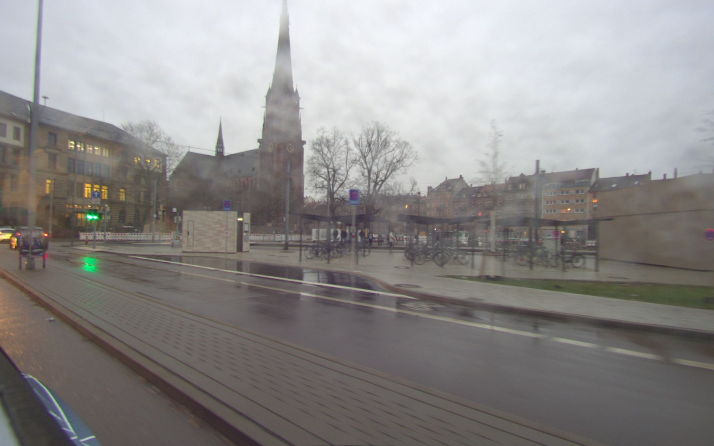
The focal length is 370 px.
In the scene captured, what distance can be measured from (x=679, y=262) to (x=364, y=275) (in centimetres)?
1692

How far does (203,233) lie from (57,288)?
16.8 meters

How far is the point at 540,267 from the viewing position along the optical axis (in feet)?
64.5

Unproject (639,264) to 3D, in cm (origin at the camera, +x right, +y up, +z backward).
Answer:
(1705, -245, -2194)

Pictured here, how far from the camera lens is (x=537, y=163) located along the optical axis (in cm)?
2745

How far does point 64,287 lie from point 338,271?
871cm

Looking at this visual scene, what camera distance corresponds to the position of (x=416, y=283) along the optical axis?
36.8 feet

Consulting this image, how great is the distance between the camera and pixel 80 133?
242 ft

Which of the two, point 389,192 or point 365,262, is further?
point 389,192

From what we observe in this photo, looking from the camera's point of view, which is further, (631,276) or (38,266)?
(631,276)

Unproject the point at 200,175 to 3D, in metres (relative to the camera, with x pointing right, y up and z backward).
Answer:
(-30.14, 9.01, -73.89)

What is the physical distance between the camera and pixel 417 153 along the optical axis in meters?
62.1

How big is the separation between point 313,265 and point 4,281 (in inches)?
429

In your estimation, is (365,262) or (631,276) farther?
(365,262)

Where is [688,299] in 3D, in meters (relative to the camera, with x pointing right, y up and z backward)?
(9.23, -2.06, -10.16)

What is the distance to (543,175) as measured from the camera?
27.4 meters

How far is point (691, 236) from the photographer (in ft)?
59.6

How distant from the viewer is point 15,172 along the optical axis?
209 feet

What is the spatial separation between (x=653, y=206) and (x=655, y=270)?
14.4ft

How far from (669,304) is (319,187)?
57428mm

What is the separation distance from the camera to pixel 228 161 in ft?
69.0

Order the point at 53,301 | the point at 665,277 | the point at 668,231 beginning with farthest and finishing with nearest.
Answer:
the point at 668,231 > the point at 665,277 > the point at 53,301

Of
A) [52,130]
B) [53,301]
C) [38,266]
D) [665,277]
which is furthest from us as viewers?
[52,130]
